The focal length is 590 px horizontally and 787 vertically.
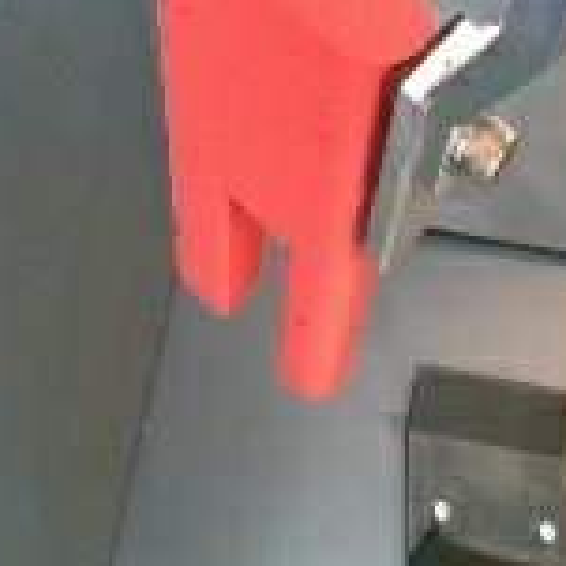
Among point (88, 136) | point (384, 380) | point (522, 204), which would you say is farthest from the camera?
point (522, 204)

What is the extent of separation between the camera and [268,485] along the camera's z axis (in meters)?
0.449

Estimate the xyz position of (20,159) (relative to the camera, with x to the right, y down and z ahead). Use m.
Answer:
(-0.187, -0.066, 0.404)

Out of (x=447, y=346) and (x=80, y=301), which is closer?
(x=80, y=301)

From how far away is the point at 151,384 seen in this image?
474 mm

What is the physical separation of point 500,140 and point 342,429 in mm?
381

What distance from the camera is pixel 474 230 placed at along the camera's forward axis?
0.544 m

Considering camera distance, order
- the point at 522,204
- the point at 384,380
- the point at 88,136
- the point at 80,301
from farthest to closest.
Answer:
the point at 522,204 → the point at 384,380 → the point at 88,136 → the point at 80,301

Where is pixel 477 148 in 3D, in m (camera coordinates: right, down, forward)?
(0.035, -0.018, 0.106)

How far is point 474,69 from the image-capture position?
0.338 feet

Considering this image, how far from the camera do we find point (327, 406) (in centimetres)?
47.8

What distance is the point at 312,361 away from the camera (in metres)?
0.186

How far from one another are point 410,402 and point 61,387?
0.260 meters

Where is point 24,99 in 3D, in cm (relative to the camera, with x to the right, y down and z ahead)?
(-19.0, -10.1, 41.4)

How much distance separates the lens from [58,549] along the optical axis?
0.381 meters

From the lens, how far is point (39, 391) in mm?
387

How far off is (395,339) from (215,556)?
19.9 cm

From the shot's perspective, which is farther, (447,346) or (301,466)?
(447,346)

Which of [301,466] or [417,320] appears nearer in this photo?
[301,466]

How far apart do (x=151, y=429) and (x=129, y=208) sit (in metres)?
0.136

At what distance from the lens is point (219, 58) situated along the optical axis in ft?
0.455

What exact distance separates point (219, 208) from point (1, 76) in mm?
305

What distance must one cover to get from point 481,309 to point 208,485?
10.30 inches
